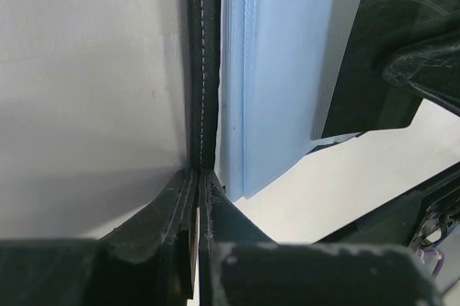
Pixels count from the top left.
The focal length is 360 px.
Is the dark credit card at (399, 39) positioned to the left or right of the gripper in this frame?
A) left
B) right
B) right
What is the projected distance from the fingertips to the dark credit card at (399, 39) along the approach direction?
A) 46 millimetres
B) 64 millimetres
A) 46 millimetres
